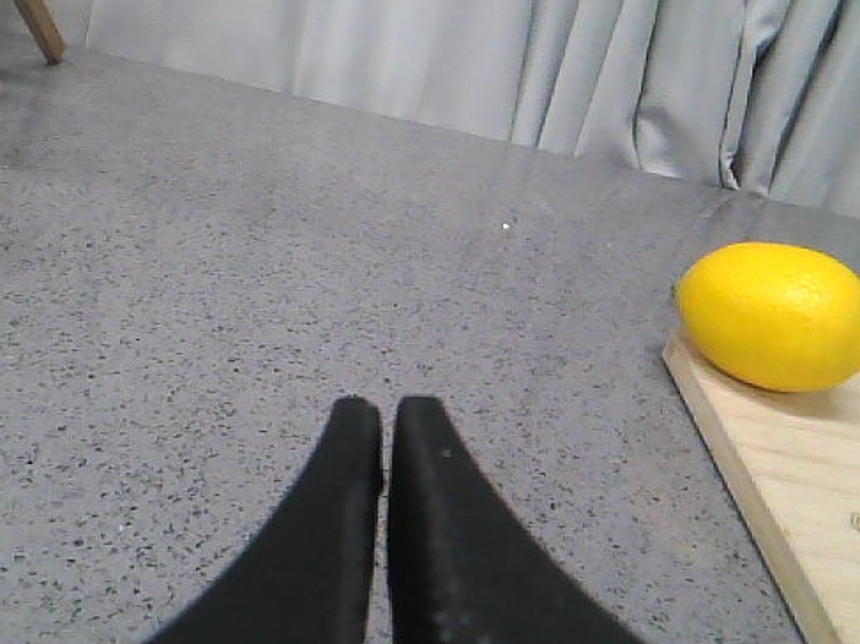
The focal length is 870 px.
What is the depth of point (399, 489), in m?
0.097
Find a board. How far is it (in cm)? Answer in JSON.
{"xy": [837, 475], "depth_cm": 35.9}
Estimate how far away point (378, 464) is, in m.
0.095
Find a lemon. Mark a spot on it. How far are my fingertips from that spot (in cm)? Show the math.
Where the fingertips would meet: pixel (386, 459), depth ≈ 11.6 cm
Lemon: pixel (779, 316), depth ≈ 38.0 cm
Forward = object depth - fingertip depth = 38.0 - 11.6 = 26.4 cm
Right of the fingertips ≈ 17.0 cm
Down from the fingertips ≈ 1.2 cm
Straight-line distance = √(forward² + right² + down²) = √(26.4² + 17.0² + 1.2²) = 31.4 cm
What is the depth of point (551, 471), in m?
0.352
